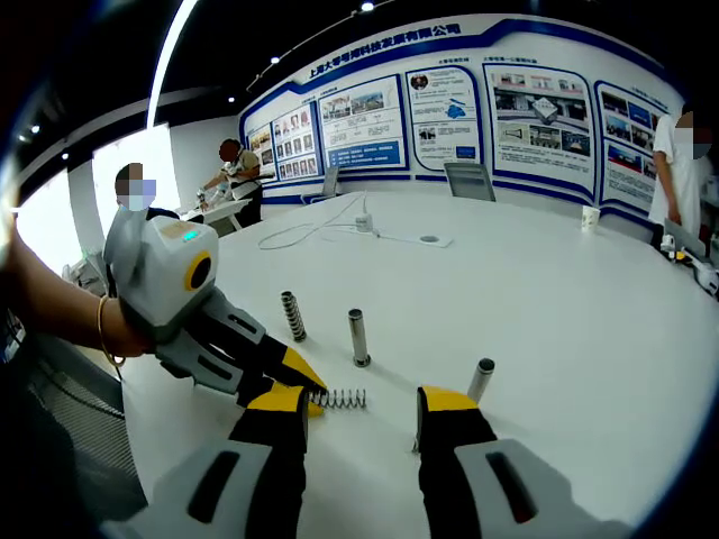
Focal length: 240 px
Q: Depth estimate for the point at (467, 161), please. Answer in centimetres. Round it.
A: ~178 cm
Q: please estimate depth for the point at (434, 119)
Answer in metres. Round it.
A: ~1.76 m
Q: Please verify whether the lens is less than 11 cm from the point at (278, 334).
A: no
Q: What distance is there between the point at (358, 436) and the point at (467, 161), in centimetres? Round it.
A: ~221 cm
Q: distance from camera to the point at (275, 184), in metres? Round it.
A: ~3.70 m
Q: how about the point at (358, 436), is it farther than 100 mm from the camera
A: yes
